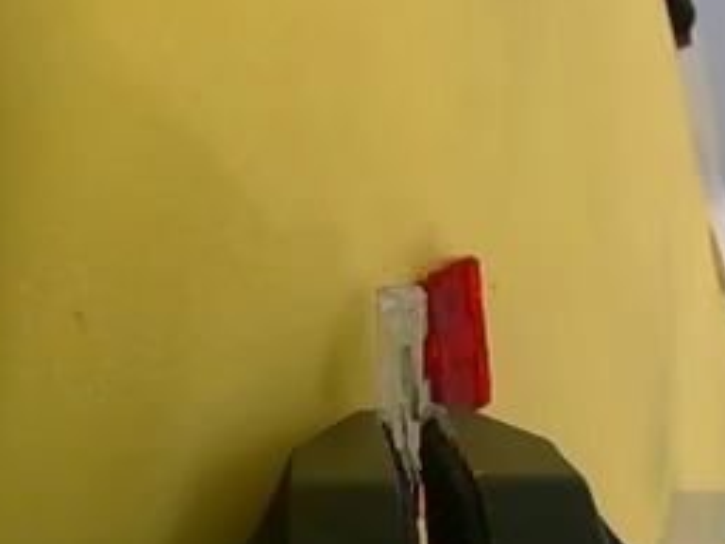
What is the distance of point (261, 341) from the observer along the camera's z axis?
0.096 m

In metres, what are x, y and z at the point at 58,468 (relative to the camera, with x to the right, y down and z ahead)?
(-0.020, 0.013, 0.070)

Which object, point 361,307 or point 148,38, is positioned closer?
point 148,38

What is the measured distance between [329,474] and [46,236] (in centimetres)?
2.6

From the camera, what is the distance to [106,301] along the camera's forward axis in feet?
0.251

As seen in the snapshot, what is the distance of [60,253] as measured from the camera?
0.238ft

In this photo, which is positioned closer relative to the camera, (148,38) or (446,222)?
(148,38)

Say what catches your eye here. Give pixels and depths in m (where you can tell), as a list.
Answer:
- red fuse [457, 332]: 0.123 m
- clear fuse [397, 358]

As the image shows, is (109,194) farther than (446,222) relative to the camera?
No

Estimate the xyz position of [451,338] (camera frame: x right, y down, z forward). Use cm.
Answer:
(0.9, 0.7, 12.3)

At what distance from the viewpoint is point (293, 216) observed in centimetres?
10.4

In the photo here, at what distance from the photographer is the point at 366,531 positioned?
0.237 feet

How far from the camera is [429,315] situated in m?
0.124

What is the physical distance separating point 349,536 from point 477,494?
10 mm

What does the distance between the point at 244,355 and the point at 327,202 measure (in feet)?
0.079

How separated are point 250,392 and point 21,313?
0.028m

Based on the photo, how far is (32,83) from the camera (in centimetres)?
7.2

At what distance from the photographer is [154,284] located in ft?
0.269
